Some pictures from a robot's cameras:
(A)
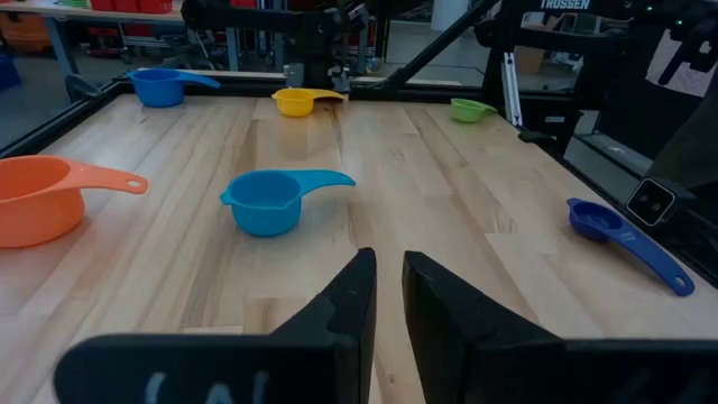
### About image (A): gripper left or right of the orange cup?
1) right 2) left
1)

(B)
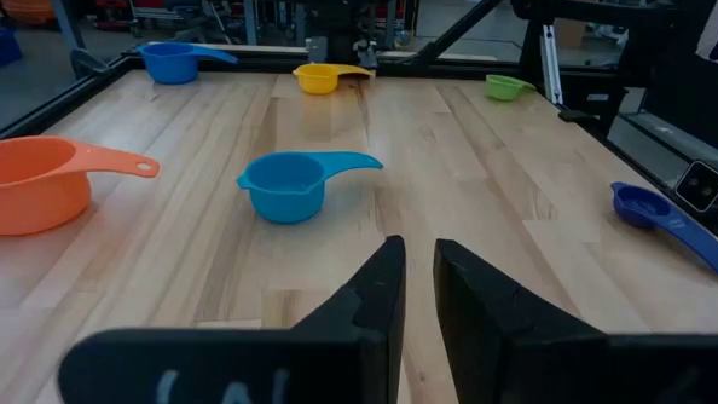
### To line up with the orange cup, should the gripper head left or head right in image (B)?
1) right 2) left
2)

